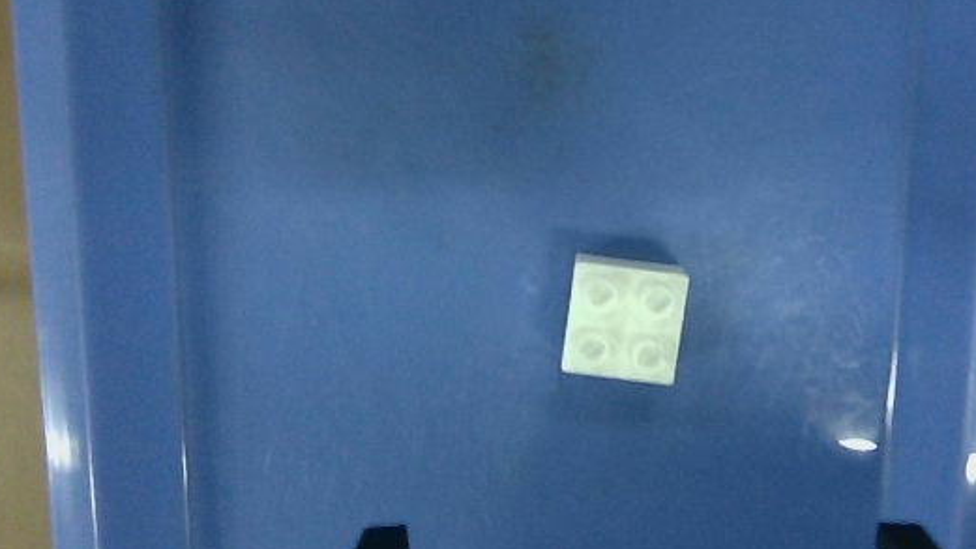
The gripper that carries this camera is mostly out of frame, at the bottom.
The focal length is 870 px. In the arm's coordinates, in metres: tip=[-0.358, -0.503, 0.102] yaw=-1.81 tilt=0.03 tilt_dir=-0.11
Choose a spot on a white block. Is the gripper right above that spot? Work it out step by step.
White block: pixel (626, 306)
Where the gripper would land: (623, 386)
Gap right in the picture ≈ 0.000 m
Gap up in the picture ≈ 0.029 m
Picture right, in the arm's axes = (cos(yaw), sin(yaw)) = (cos(-1.81), sin(-1.81)) = (-0.237, -0.972)
Picture up, in the arm's axes = (-sin(yaw), cos(yaw)) = (0.972, -0.237)
Move = gap right × picture right + gap up × picture up = 0.000 × (-0.237, -0.972) + 0.029 × (0.972, -0.237) = (0.028, -0.007) m
Goal = tip + move = (-0.358, -0.503) + (0.028, -0.007) = (-0.330, -0.510) m
Distance to move = √(0.028² + (-0.007)²) = 0.029 m
Lined up (within 0.02 m)? 0.029 ≥ 0.02, so no
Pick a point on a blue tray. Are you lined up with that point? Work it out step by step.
Blue tray: pixel (373, 51)
Where the gripper would land: (623, 386)
Gap right in the picture ≈ -0.073 m
Gap up in the picture ≈ 0.104 m
Picture right, in the arm's axes = (cos(yaw), sin(yaw)) = (cos(-1.81), sin(-1.81)) = (-0.237, -0.972)
Picture up, in the arm's axes = (-sin(yaw), cos(yaw)) = (0.972, -0.237)
Move = gap right × picture right + gap up × picture up = -0.073 × (-0.237, -0.972) + 0.104 × (0.972, -0.237) = (0.118, 0.046) m
Goal = tip + move = (-0.358, -0.503) + (0.118, 0.046) = (-0.240, -0.457) m
Distance to move = √(0.118² + 0.046²) = 0.127 m
Lined up (within 0.02 m)? 0.127 ≥ 0.02, so no
